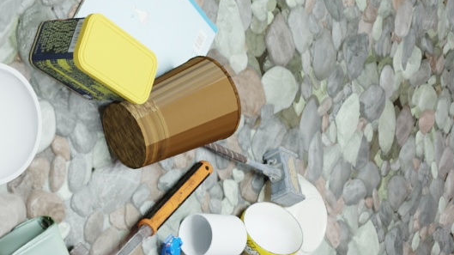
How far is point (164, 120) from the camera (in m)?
1.08
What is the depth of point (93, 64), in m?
1.01
